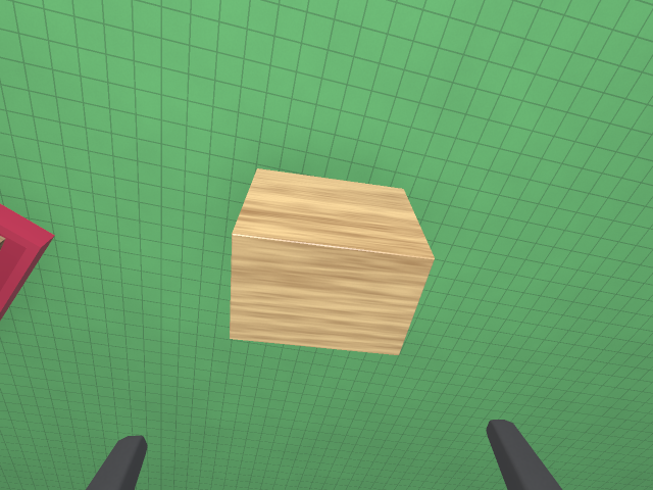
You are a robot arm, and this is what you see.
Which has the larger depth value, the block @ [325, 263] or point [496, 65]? Probably point [496, 65].
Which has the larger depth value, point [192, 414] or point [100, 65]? Probably point [192, 414].
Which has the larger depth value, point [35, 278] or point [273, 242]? Probably point [35, 278].
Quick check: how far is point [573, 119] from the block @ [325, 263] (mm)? Estimated: 158 millimetres.
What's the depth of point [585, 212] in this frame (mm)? Approximately 232 millimetres.
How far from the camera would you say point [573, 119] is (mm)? Around 202 millimetres.
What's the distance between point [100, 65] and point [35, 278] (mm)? Close to 155 millimetres.
